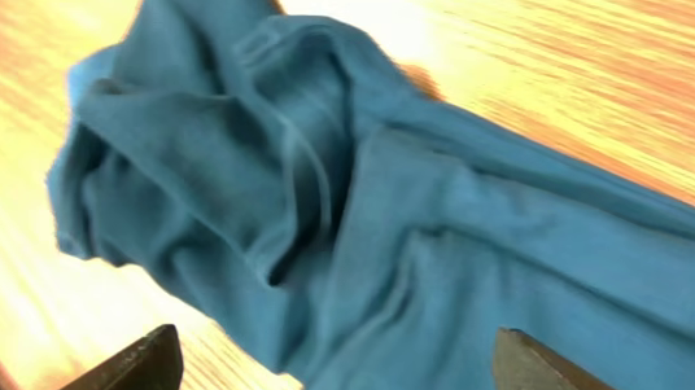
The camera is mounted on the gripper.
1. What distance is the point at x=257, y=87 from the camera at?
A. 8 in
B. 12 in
A
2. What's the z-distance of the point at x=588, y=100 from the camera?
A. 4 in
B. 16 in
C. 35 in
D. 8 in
D
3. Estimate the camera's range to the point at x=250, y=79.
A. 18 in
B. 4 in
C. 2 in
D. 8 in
D
